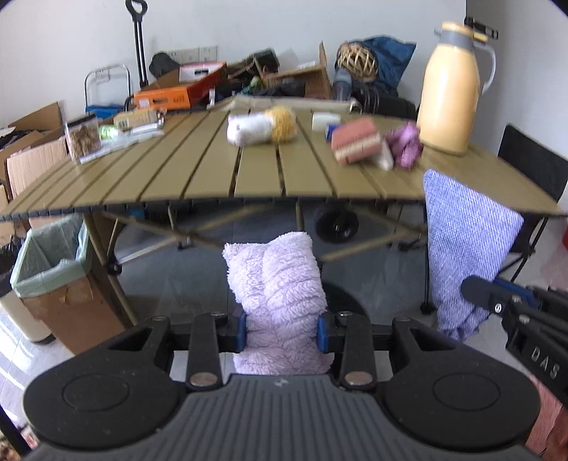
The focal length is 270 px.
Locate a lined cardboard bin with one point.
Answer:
[53, 270]

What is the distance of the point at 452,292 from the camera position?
166 millimetres

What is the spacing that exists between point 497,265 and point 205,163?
372 mm

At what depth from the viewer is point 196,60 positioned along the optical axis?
40.34 inches

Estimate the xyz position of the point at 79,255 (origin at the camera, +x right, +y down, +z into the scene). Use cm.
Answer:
(-41.1, 3.9, 42.0)

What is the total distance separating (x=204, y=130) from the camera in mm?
526

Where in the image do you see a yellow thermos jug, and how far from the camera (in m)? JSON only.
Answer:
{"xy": [449, 89], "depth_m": 0.414}

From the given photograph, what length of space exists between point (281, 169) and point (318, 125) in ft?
0.729

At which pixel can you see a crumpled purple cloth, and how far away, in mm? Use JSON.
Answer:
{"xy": [405, 144], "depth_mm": 350}

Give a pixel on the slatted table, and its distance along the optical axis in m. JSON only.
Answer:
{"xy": [199, 170], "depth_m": 0.348}

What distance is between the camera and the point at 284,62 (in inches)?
38.43

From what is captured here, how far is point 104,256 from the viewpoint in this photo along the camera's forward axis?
429 millimetres

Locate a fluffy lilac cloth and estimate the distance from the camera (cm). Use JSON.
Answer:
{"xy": [280, 284], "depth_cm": 11.7}

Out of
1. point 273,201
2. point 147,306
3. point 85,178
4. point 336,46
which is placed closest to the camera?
point 273,201

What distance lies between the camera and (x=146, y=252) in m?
0.435

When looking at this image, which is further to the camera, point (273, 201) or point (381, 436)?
point (273, 201)

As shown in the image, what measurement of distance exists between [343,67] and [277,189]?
1048 millimetres

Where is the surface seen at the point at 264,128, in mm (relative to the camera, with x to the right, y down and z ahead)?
(-29, -176, 408)

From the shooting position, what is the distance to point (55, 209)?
276 mm

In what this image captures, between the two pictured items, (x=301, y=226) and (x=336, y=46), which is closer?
(x=301, y=226)

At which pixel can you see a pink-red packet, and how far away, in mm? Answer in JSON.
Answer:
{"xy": [355, 140], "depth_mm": 342}

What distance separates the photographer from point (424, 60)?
3.471ft

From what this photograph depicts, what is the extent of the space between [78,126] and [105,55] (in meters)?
0.978
